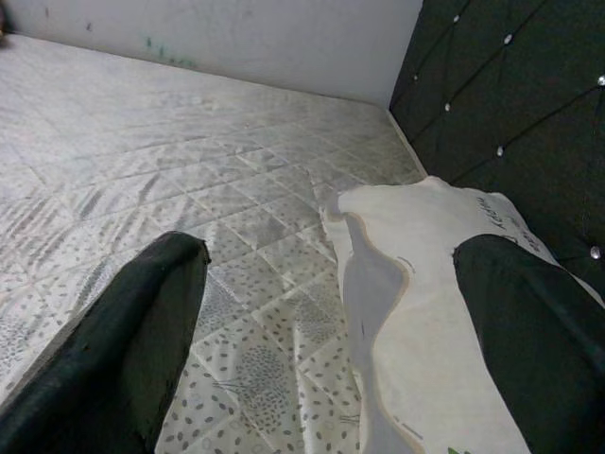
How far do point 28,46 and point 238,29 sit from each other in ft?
2.075

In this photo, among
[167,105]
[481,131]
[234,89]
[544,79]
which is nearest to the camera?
[544,79]

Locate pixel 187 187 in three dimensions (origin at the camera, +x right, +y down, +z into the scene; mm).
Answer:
(-225, -68, 749)

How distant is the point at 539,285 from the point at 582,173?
60.7cm

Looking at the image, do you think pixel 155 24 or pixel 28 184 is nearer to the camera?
pixel 28 184

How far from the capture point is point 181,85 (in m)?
1.171

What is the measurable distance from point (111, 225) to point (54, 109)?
0.465 metres

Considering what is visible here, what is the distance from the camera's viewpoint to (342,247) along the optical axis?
1.935 feet

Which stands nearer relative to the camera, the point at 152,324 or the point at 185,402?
the point at 152,324

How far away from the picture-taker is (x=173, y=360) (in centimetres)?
8.1

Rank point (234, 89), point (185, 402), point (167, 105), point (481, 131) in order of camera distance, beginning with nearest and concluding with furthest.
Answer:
point (185, 402)
point (481, 131)
point (167, 105)
point (234, 89)

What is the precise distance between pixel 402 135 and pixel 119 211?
0.852m

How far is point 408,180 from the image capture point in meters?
0.968

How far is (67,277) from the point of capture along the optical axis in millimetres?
521

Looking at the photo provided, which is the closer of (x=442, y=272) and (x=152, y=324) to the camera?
(x=152, y=324)

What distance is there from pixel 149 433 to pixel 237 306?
484 mm

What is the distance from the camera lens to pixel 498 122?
755 millimetres

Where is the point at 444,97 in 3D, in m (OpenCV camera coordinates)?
(0.357, -0.316, 0.975)

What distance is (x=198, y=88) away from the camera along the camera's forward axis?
1176mm

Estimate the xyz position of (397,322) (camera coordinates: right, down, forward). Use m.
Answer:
(0.102, 0.108, 0.421)

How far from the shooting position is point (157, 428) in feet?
0.245

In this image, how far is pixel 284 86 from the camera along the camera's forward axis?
1348 mm

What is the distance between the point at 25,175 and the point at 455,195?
0.732 meters
